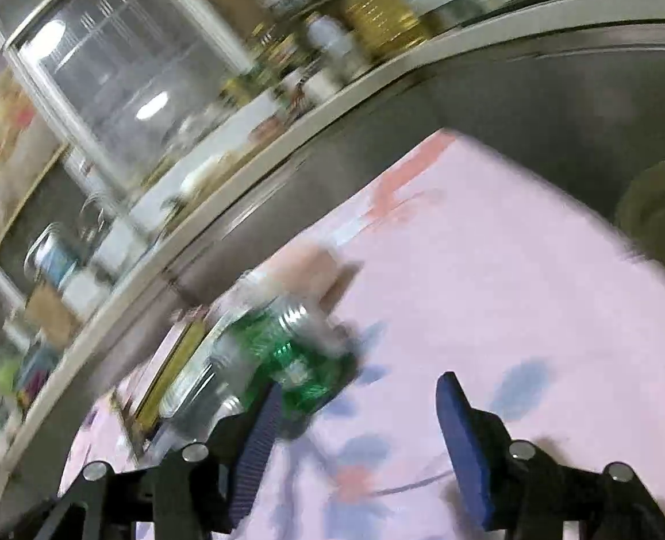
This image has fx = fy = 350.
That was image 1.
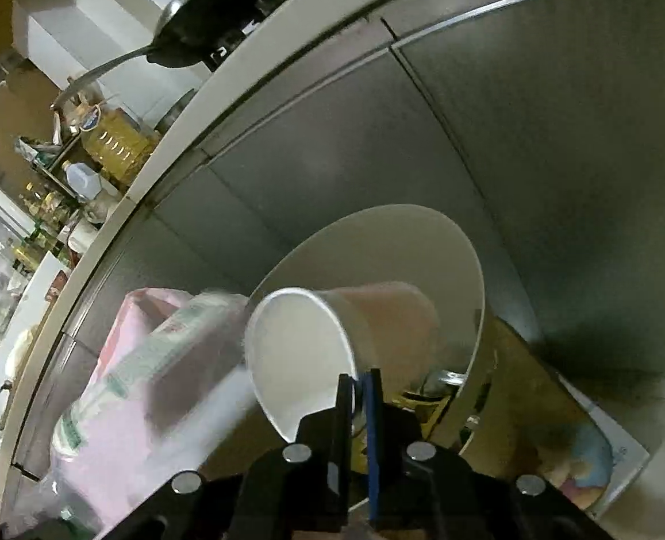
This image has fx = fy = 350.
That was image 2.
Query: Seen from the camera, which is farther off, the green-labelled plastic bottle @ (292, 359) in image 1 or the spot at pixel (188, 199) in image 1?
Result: the spot at pixel (188, 199) in image 1
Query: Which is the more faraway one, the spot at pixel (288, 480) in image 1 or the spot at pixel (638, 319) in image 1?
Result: the spot at pixel (288, 480) in image 1
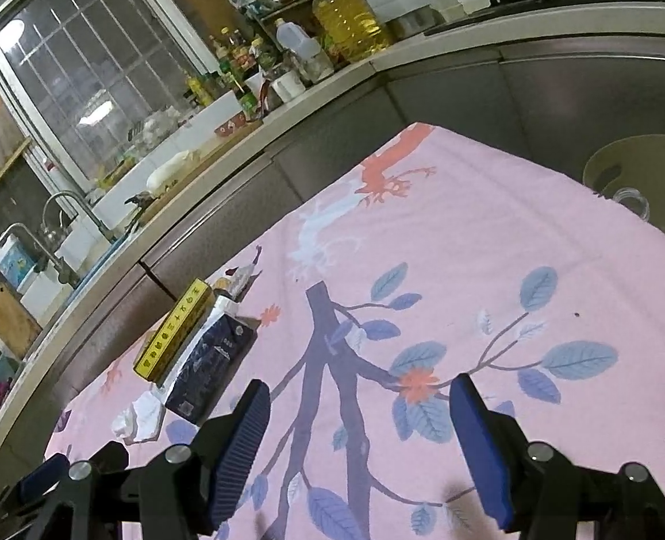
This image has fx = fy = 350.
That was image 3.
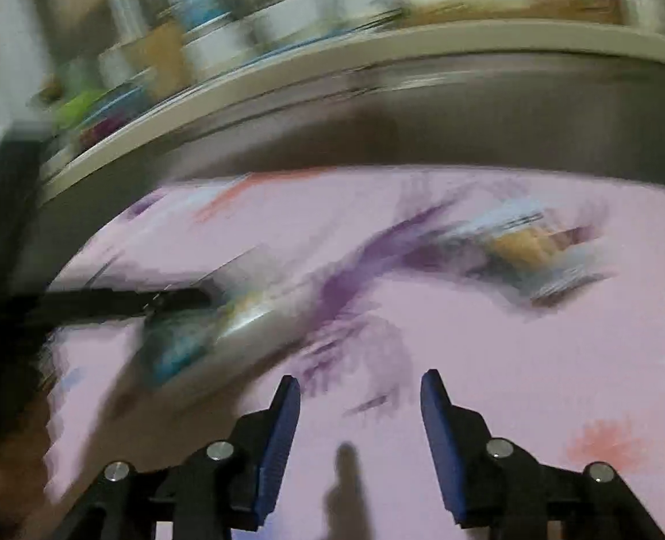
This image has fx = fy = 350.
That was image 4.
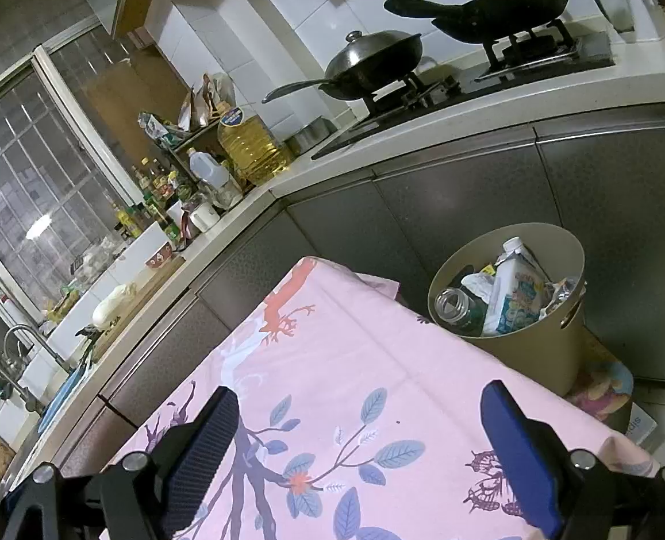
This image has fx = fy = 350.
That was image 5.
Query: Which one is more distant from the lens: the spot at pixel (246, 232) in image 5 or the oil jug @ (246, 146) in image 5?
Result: the oil jug @ (246, 146) in image 5
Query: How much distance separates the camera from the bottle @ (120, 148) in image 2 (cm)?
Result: 89.2 centimeters
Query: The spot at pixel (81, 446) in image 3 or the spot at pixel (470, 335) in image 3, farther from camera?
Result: the spot at pixel (81, 446) in image 3
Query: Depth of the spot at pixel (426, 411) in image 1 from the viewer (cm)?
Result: 19.3 centimeters
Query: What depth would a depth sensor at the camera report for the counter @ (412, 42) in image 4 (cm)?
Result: 40.2 centimeters
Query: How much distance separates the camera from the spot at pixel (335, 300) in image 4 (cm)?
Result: 23.0 centimeters
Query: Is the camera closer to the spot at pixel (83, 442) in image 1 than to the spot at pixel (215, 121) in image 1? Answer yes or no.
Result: yes
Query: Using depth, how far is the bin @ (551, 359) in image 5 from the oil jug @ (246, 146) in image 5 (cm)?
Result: 113.4 centimeters
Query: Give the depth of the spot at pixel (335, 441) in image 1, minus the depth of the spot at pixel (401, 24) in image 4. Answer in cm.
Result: -23.3 centimeters
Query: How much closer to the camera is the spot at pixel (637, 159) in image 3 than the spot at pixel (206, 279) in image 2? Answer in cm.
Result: 60.0 centimeters
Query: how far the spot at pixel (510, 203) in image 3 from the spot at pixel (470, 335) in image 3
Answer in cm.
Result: 14.4 centimeters
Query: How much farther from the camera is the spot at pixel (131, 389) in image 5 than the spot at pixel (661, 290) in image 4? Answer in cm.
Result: 62.7 centimeters
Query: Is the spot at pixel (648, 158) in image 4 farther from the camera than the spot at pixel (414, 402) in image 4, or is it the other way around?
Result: the spot at pixel (648, 158) in image 4
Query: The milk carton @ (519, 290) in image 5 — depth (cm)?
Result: 36.6 centimeters
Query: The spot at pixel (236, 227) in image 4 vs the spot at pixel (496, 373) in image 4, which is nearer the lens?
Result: the spot at pixel (496, 373) in image 4
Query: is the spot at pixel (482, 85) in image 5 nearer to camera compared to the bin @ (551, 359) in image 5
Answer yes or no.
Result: no
